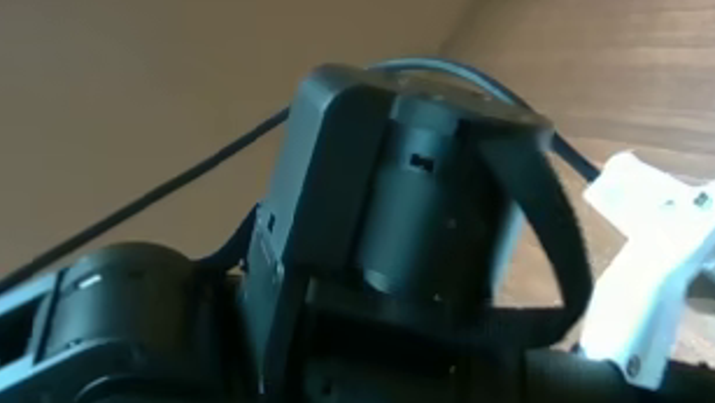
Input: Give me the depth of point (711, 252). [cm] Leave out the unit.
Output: 22.2
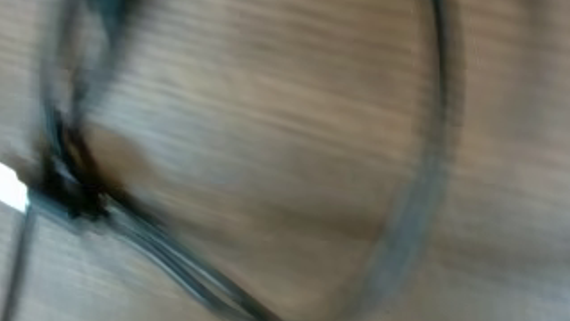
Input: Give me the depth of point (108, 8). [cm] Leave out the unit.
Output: 11.6
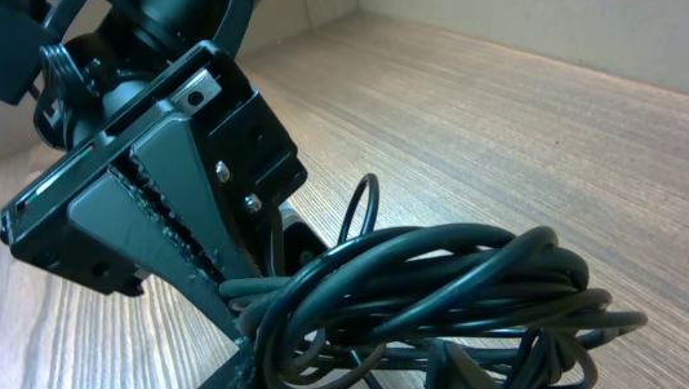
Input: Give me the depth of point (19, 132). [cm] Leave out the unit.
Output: 67.6
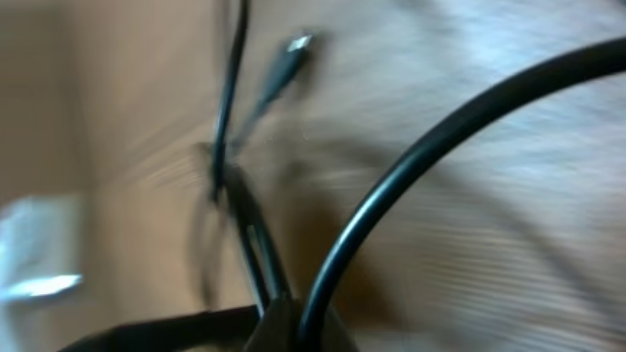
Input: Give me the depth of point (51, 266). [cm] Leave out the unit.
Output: 18.1
